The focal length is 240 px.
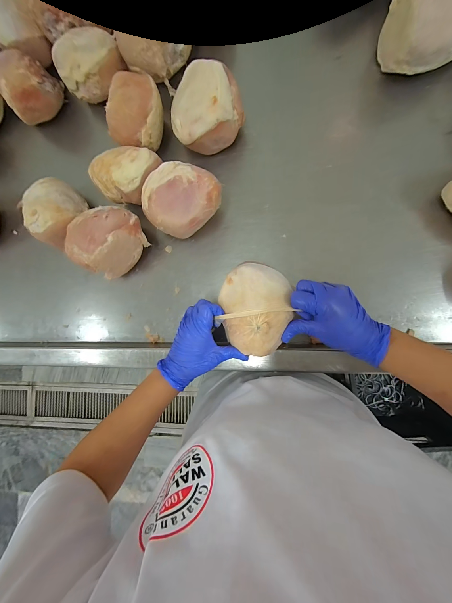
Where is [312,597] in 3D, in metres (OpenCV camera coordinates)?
(0.047, 0.161, 0.132)

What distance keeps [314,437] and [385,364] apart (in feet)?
0.454

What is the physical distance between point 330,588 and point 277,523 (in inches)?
1.62

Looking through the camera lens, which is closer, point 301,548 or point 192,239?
point 301,548

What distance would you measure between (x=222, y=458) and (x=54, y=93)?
0.748 meters

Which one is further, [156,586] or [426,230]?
[426,230]

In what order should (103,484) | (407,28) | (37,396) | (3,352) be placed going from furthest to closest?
(37,396) → (3,352) → (407,28) → (103,484)

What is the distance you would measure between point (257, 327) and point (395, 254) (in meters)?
0.292

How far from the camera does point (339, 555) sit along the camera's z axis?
0.484 ft

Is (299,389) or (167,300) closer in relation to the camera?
(299,389)

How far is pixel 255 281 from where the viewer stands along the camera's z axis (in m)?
0.336

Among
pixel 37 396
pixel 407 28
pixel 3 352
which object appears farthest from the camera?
pixel 37 396

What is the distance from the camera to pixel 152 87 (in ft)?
1.368

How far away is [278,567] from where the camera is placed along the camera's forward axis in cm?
14.7

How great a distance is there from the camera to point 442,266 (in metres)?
0.399

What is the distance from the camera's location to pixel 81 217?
1.370 feet

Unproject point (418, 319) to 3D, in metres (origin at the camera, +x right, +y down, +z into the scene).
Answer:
(0.316, 0.029, 0.398)

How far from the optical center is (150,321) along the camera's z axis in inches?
18.64

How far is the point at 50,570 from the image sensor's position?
0.184 meters

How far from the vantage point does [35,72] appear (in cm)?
47.7

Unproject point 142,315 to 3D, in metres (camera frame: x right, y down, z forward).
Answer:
(-0.166, 0.028, 0.478)

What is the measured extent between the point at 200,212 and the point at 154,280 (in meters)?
0.173

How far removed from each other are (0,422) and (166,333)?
1841 mm
